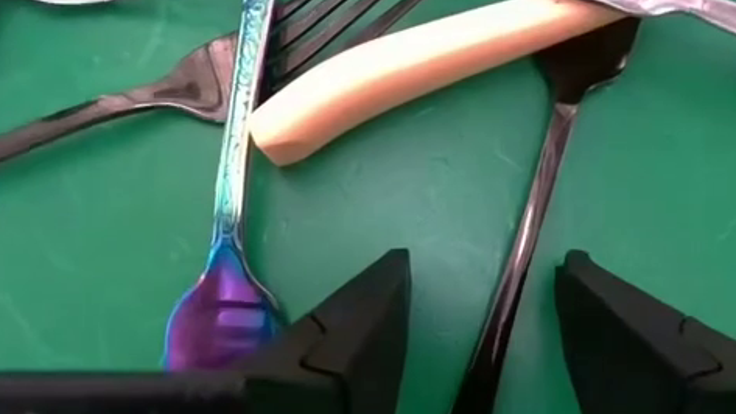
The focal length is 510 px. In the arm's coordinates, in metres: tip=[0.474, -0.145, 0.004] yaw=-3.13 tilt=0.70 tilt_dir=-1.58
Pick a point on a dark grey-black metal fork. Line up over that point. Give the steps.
Dark grey-black metal fork: at (529, 234)
Where the gripper would land: (480, 274)
Error right in the picture ≈ 0.011 m
Error up in the picture ≈ 0.009 m
Picture right, in the arm's axes = (cos(yaw), sin(yaw)) = (cos(-3.13), sin(-3.13)) = (-1.000, -0.012)
Picture up, in the arm's axes = (-sin(yaw), cos(yaw)) = (0.012, -1.000)
Move = error right × picture right + error up × picture up = 0.011 × (-1.000, -0.012) + 0.009 × (0.012, -1.000) = (-0.011, -0.009) m
Goal = tip + move = (0.474, -0.145) + (-0.011, -0.009) = (0.463, -0.154) m
Length of the move = √((-0.011)² + (-0.009)²) = 0.014 m
Lined up before the move (within 0.02 m)? 0.014 < 0.02, so yes
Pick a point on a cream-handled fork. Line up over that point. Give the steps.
Cream-handled fork: at (444, 47)
Where the gripper would land: (480, 274)
Error right in the picture ≈ -0.007 m
Error up in the picture ≈ 0.045 m
Picture right, in the arm's axes = (cos(yaw), sin(yaw)) = (cos(-3.13), sin(-3.13)) = (-1.000, -0.012)
Picture up, in the arm's axes = (-sin(yaw), cos(yaw)) = (0.012, -1.000)
Move = error right × picture right + error up × picture up = -0.007 × (-1.000, -0.012) + 0.045 × (0.012, -1.000) = (0.008, -0.045) m
Goal = tip + move = (0.474, -0.145) + (0.008, -0.045) = (0.482, -0.190) m
Length of the move = √(0.008² + (-0.045)²) = 0.046 m
Lined up before the move (within 0.02 m)? 0.046 ≥ 0.02, so no
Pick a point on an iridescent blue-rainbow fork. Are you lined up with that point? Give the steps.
Iridescent blue-rainbow fork: at (243, 109)
Where the gripper would land: (480, 274)
Error right in the picture ≈ -0.053 m
Error up in the picture ≈ 0.036 m
Picture right, in the arm's axes = (cos(yaw), sin(yaw)) = (cos(-3.13), sin(-3.13)) = (-1.000, -0.012)
Picture up, in the arm's axes = (-sin(yaw), cos(yaw)) = (0.012, -1.000)
Move = error right × picture right + error up × picture up = -0.053 × (-1.000, -0.012) + 0.036 × (0.012, -1.000) = (0.053, -0.035) m
Goal = tip + move = (0.474, -0.145) + (0.053, -0.035) = (0.527, -0.180) m
Length of the move = √(0.053² + (-0.035)²) = 0.064 m
Lined up (within 0.02 m)? 0.064 ≥ 0.02, so no
